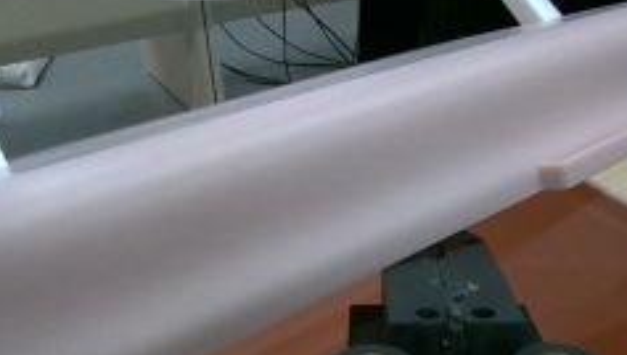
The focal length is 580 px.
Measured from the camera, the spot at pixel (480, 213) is 0.10 m away.
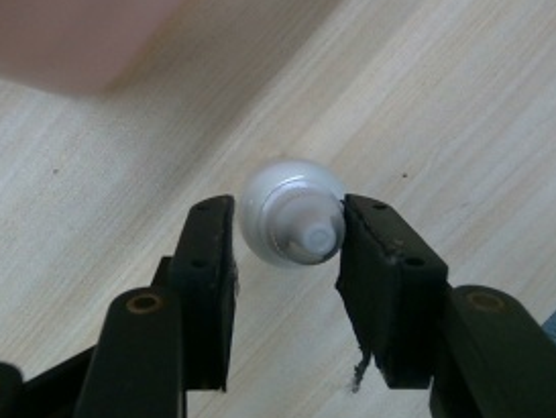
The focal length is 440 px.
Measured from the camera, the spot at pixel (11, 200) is 0.16 m away.
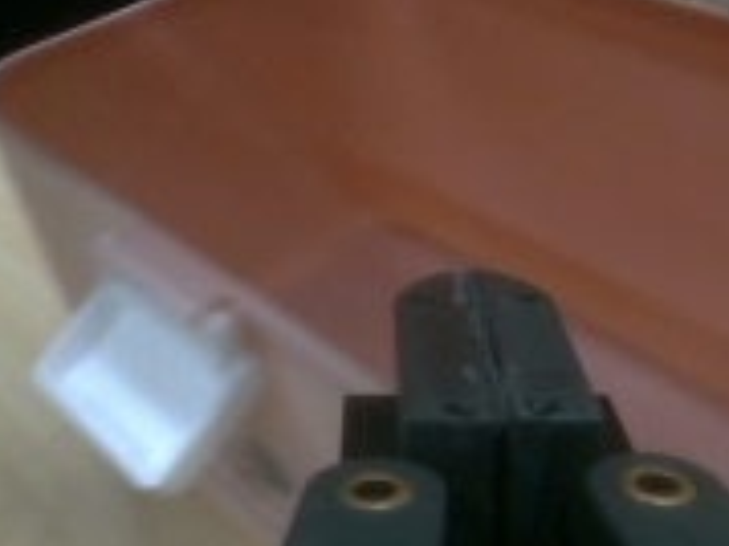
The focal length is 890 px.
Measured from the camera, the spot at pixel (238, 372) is 0.17 m away.
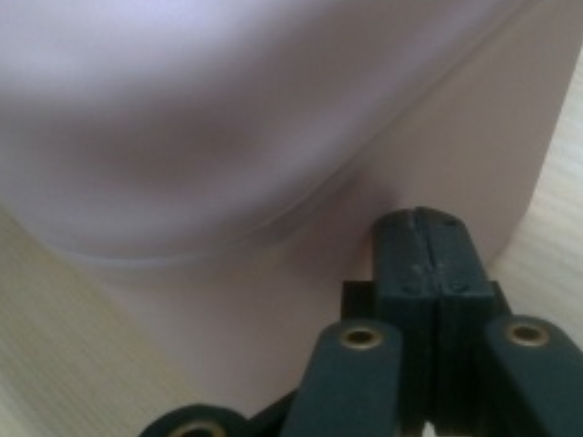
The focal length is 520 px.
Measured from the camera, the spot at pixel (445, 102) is 0.08 m away.
